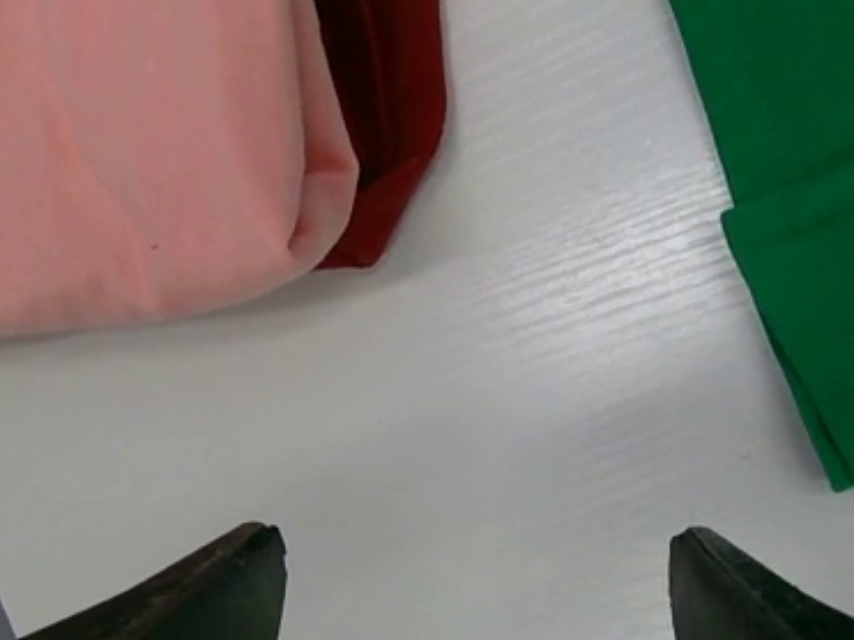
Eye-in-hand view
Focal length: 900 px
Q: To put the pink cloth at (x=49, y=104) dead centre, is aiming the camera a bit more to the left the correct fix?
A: yes
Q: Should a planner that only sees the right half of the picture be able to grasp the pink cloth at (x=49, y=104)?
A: no
